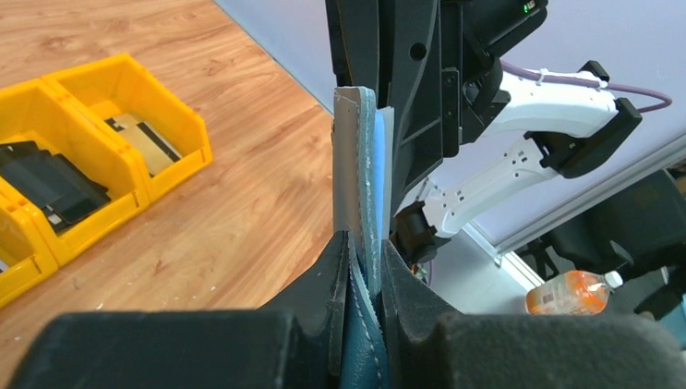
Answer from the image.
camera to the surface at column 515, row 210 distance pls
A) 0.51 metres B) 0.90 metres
B)
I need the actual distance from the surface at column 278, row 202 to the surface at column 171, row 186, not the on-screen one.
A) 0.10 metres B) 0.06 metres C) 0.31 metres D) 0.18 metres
D)
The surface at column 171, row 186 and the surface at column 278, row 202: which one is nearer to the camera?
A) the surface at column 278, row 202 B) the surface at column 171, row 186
B)
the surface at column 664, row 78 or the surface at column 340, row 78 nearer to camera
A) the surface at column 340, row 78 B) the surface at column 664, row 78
A)
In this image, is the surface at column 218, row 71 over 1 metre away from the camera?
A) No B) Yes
A)
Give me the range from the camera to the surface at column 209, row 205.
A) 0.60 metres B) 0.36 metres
A)
